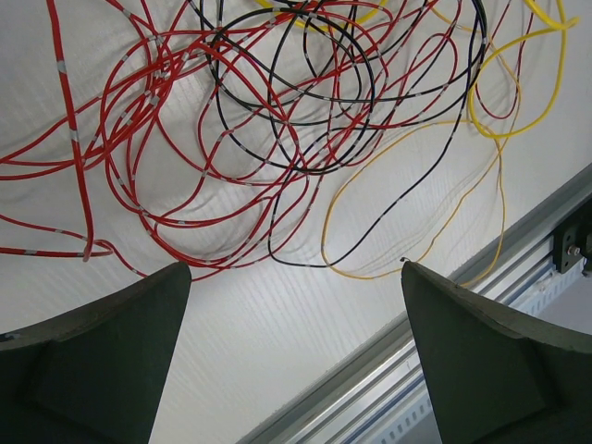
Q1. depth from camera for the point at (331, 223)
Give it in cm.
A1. Its depth is about 24.4cm.

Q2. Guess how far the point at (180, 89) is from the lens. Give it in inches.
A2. It's 6.7in away.

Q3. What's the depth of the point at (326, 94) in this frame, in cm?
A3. Its depth is about 20.6cm.

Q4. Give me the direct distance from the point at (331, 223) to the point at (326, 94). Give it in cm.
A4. I'd say 8.2cm.

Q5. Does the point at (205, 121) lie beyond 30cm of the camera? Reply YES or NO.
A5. NO

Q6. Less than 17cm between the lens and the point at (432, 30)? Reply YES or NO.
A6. NO

